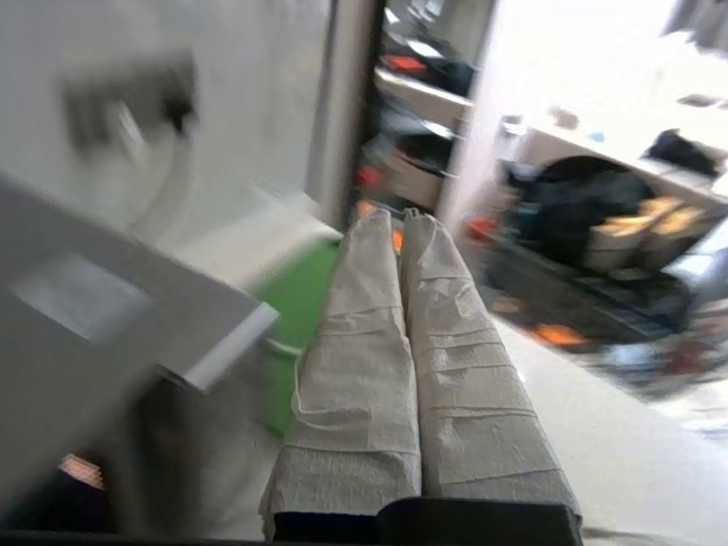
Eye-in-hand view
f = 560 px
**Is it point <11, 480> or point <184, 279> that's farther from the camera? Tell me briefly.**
Looks like point <184, 279>.

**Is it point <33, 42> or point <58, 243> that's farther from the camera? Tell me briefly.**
Looks like point <33, 42>.

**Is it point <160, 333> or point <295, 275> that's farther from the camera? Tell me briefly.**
Looks like point <295, 275>.

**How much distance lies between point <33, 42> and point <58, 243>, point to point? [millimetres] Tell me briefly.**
Best guess: 270 mm.

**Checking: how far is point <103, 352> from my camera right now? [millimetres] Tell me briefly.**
333 mm from the camera.

